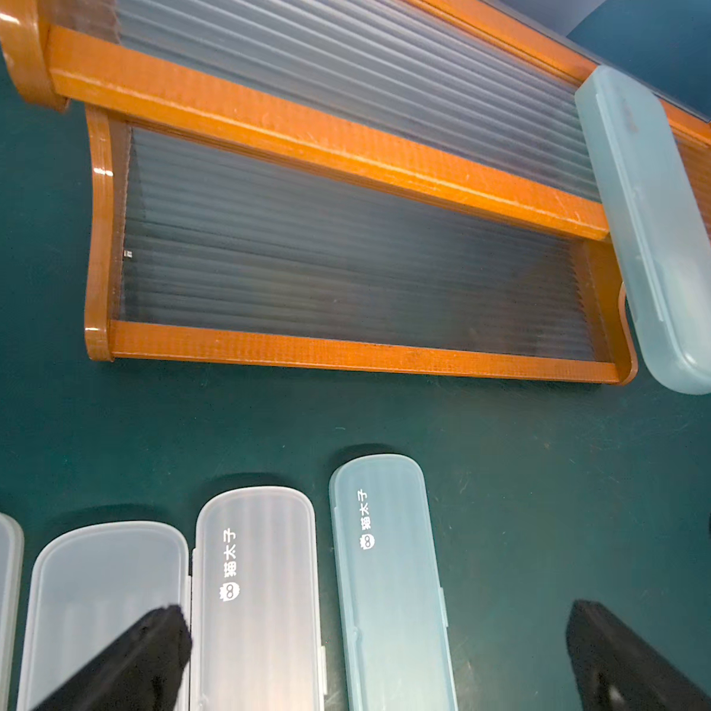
the labelled blue case seen at (394,618) distance from fingertips: 20.1 cm
